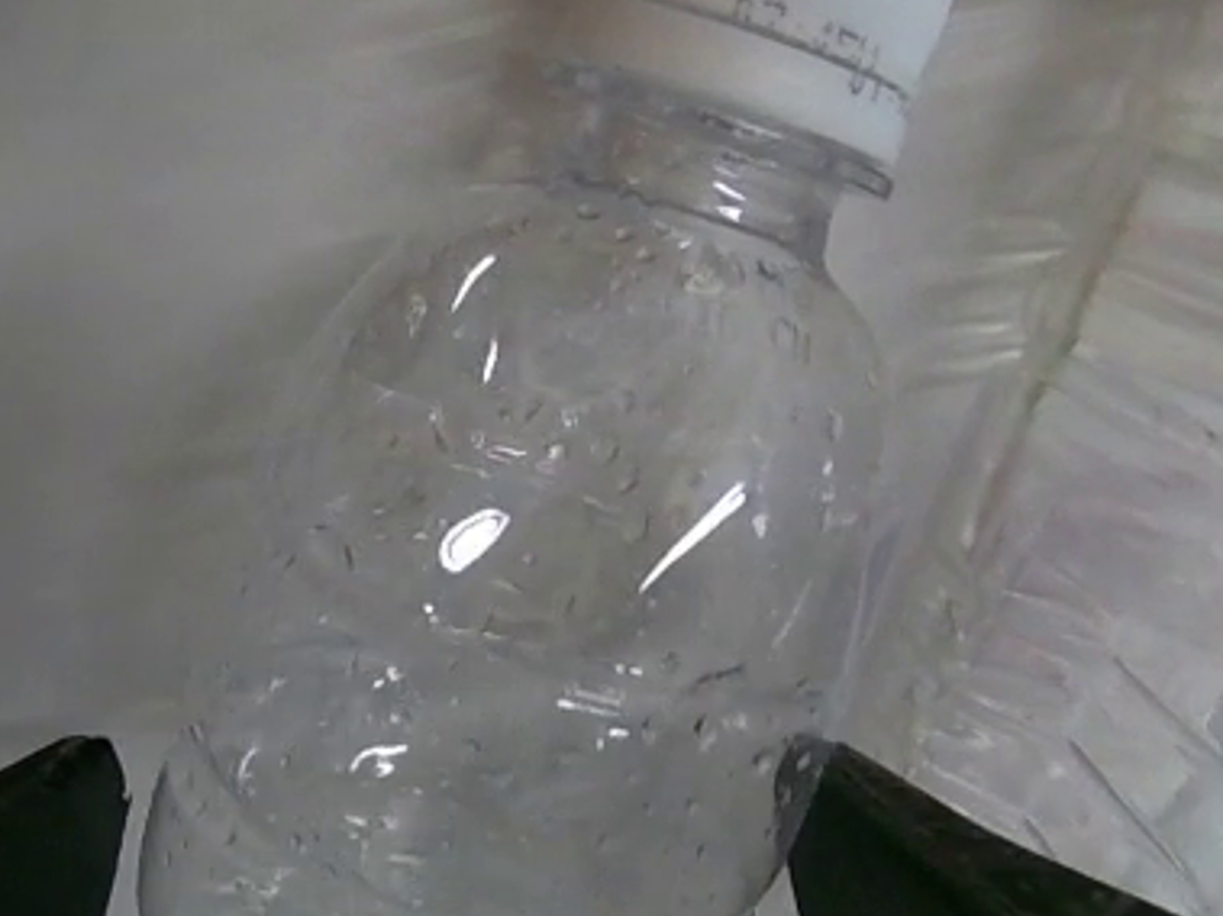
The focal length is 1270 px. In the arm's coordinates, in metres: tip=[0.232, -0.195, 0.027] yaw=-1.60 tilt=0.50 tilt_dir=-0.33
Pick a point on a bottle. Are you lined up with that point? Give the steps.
Bottle: at (463, 836)
Spot straight below the gripper: (446, 765)
Error right in the image ≈ 0.001 m
Error up in the image ≈ -0.006 m
Image right, in the arm's axes = (cos(yaw), sin(yaw)) = (cos(-1.60), sin(-1.60)) = (-0.029, -1.000)
Image up, in the arm's axes = (-sin(yaw), cos(yaw)) = (1.000, -0.029)
Move = error right · image right + error up · image up = 0.001 · (-0.029, -1.000) + (-0.006) · (1.000, -0.029) = (-0.006, -0.001) m
Target = tip + move = (0.232, -0.195) + (-0.006, -0.001) = (0.226, -0.196) m
Length of the move = √((-0.006)² + (-0.001)²) = 0.006 m
Lined up (within 0.02 m)? 0.006 < 0.02, so yes
